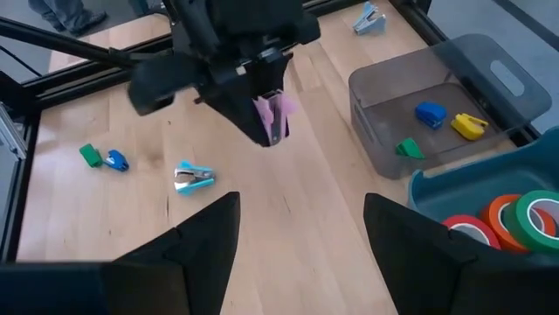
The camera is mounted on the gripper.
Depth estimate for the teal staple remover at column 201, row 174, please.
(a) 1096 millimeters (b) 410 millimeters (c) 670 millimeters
(b) 410 millimeters

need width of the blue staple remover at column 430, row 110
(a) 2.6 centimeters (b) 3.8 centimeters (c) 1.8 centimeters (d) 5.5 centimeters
(b) 3.8 centimeters

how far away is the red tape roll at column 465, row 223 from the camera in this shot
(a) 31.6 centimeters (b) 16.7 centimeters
(a) 31.6 centimeters

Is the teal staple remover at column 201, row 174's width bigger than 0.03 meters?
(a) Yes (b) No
(a) Yes

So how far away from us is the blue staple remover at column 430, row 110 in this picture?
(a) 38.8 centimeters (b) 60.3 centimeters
(a) 38.8 centimeters

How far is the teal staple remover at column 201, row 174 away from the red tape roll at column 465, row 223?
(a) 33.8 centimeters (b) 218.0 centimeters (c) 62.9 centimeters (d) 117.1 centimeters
(a) 33.8 centimeters

